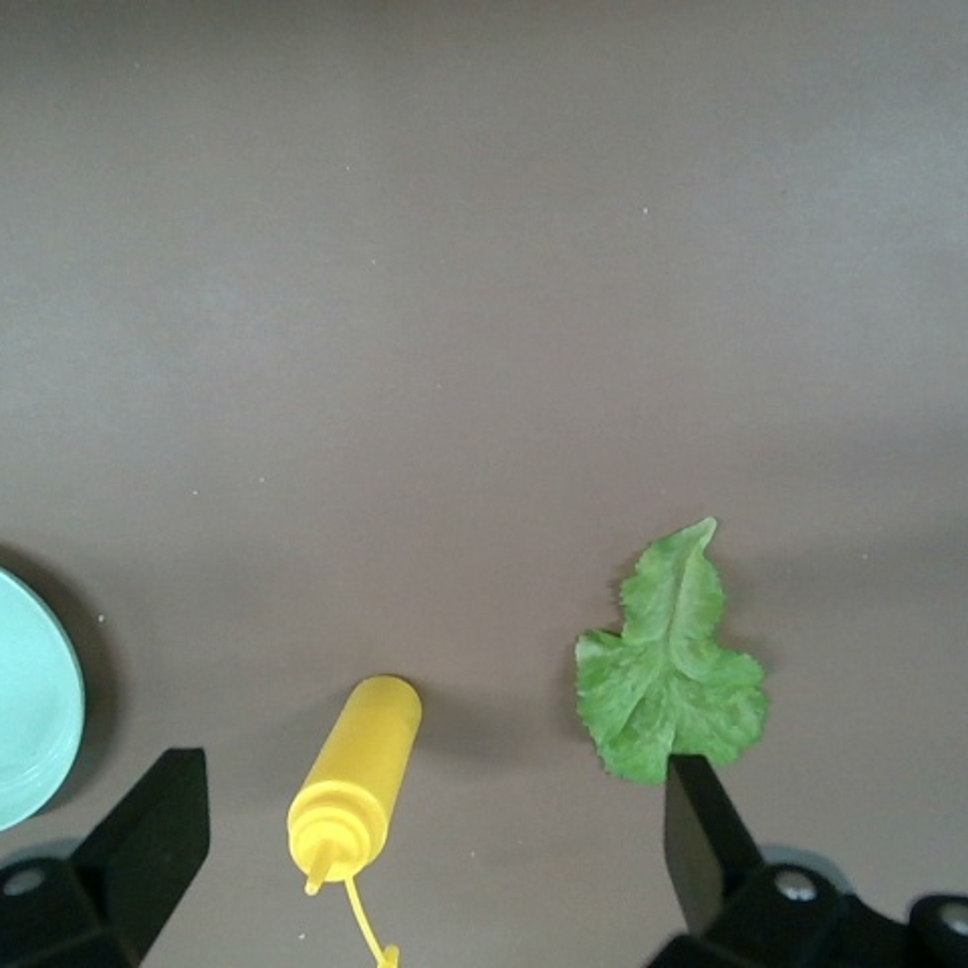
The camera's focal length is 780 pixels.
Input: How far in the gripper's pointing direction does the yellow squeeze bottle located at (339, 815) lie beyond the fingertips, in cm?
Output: It's 18 centimetres.
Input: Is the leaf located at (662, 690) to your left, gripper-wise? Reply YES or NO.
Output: NO.
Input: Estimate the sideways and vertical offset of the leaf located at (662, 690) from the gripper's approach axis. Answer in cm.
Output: Move 12 centimetres right and 10 centimetres down.
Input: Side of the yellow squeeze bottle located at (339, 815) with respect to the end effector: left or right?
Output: Left, I think.
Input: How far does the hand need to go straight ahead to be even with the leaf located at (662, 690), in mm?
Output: About 304 millimetres.
